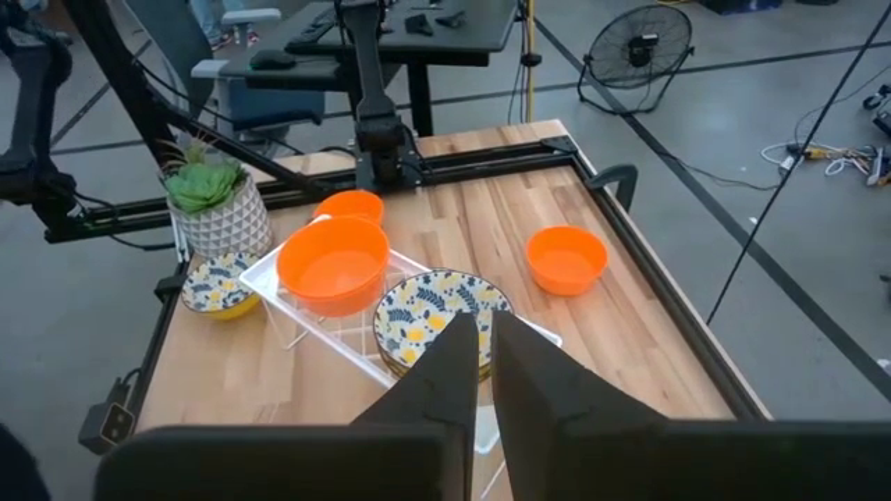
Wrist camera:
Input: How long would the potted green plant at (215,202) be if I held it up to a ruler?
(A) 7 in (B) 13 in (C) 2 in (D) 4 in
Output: A
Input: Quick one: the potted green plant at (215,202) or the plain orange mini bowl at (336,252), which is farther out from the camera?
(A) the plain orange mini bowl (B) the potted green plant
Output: B
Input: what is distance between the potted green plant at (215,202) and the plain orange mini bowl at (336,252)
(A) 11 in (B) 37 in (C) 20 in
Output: A
